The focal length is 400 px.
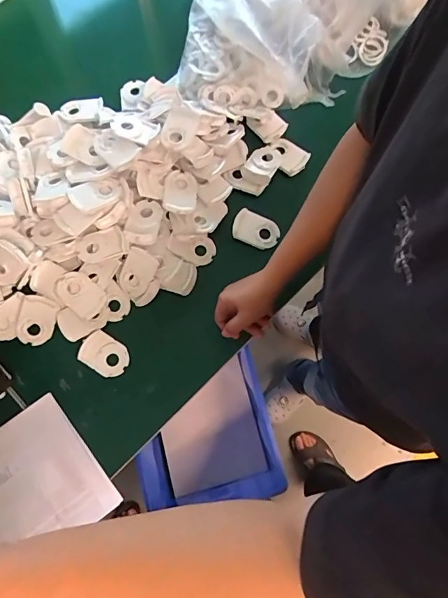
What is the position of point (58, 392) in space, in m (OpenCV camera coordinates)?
(-0.273, 0.154, 0.654)

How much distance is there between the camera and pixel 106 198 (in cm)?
64.2

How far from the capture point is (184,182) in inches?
27.38

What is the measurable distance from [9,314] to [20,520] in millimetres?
320

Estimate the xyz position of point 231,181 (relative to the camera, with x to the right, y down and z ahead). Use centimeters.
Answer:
(1.4, -21.9, 73.7)

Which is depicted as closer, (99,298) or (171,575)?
(171,575)

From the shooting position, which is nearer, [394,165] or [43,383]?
[394,165]

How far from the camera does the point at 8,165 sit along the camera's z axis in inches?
27.45

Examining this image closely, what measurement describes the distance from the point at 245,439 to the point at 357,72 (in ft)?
3.88

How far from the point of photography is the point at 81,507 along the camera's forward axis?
0.60 meters

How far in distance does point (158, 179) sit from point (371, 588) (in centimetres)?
62.0

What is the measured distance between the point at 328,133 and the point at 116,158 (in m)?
0.38

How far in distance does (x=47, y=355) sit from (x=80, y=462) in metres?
0.18

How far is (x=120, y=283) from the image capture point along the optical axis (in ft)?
2.24

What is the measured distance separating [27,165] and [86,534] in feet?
1.87

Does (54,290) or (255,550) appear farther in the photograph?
(54,290)

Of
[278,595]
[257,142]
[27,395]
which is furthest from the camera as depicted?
[257,142]

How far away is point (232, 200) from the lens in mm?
715

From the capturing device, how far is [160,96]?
755 millimetres

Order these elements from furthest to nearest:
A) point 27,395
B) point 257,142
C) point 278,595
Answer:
1. point 257,142
2. point 27,395
3. point 278,595

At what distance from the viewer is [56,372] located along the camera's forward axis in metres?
0.66

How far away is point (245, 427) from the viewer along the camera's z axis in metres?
1.45

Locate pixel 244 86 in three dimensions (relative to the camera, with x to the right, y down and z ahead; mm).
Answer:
(39, -402, 752)
